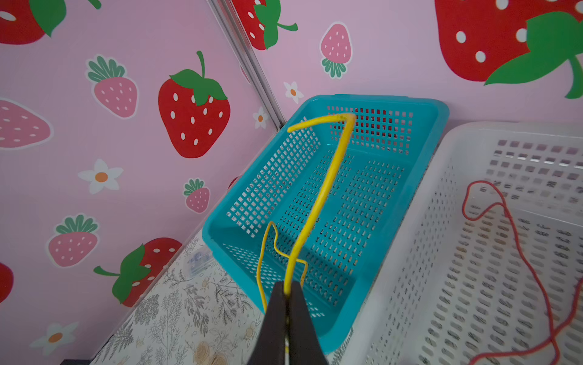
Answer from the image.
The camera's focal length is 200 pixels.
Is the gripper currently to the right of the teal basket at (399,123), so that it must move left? nope
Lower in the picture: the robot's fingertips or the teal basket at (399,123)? the robot's fingertips
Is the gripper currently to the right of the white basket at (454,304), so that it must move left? nope
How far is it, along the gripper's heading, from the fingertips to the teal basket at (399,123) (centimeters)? 28.7 centimeters
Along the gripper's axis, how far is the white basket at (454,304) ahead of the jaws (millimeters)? 86 millimeters
